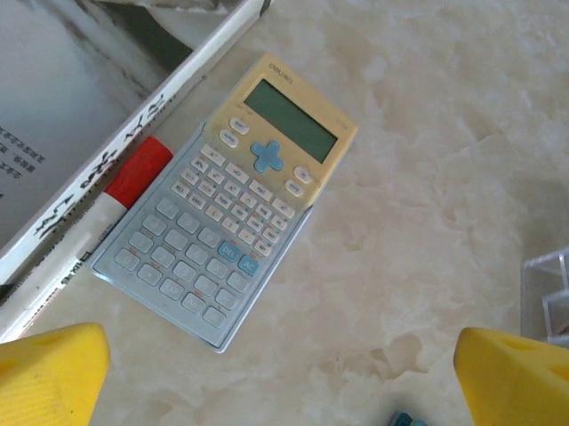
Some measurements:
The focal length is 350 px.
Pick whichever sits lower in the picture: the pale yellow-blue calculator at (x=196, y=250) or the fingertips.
the fingertips
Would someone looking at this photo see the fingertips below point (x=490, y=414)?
no
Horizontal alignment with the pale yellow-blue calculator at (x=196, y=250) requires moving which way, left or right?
left
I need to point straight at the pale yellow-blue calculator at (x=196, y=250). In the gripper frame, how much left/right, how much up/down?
left by 4.3 cm, then down by 2.3 cm
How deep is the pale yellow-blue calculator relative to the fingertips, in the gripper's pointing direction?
8.4 cm
